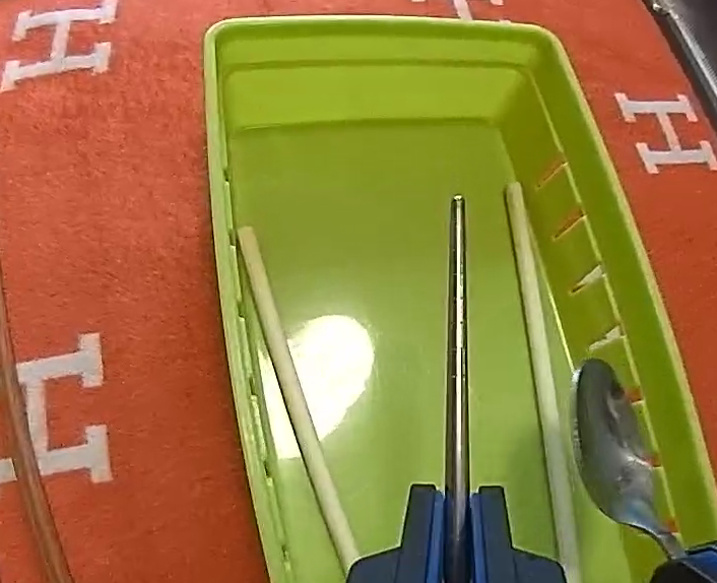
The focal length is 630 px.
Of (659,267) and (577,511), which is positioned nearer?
(577,511)

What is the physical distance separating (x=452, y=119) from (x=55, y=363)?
163 millimetres

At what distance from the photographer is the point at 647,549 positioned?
164 mm

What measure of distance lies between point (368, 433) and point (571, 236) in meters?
0.091

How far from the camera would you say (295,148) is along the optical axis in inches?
8.41

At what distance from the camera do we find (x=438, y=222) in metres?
0.212

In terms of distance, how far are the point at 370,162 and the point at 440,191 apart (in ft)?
0.088

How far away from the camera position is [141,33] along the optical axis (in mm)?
227

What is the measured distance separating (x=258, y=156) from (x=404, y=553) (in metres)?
0.151

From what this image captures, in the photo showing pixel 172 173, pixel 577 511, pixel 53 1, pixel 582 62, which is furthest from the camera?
pixel 582 62

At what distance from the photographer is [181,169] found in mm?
207

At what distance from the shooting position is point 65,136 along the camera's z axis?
0.671 feet

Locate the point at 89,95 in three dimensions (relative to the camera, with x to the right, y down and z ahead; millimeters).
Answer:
(-103, -73, 212)

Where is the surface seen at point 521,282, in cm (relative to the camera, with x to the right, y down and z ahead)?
(5.5, -0.3, 20.5)

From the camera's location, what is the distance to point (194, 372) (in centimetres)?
18.1

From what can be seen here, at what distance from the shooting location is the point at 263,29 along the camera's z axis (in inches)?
7.04

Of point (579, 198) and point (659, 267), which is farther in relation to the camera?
point (659, 267)

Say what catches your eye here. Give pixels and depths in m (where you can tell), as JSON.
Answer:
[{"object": "metal chopstick", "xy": [456, 346]}, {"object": "green tray", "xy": [375, 31], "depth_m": 0.189}, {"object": "orange cloth", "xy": [151, 428], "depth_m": 0.173}]
